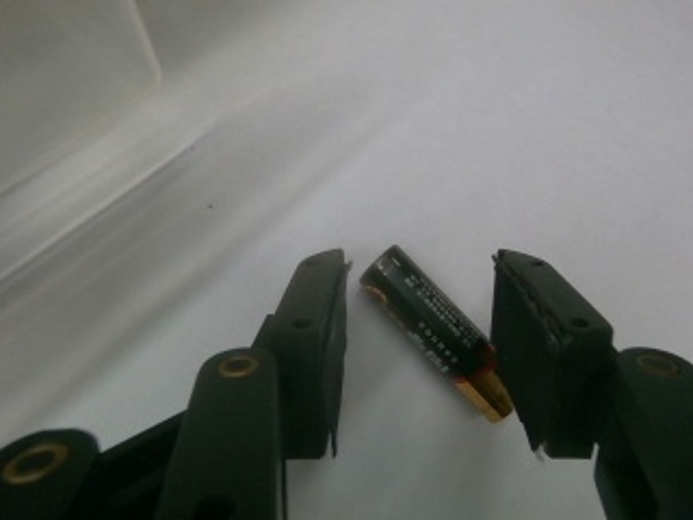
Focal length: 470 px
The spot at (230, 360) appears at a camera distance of 7.2 centimeters.
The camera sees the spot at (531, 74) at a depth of 15.9 centimeters.
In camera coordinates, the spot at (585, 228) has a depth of 14.3 centimeters.
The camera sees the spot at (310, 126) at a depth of 14.2 centimeters.
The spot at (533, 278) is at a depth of 8.5 centimeters.
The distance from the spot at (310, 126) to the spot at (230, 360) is 9.0 centimeters.
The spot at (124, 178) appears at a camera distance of 13.1 centimeters.
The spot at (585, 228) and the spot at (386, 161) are 6.6 centimeters apart.
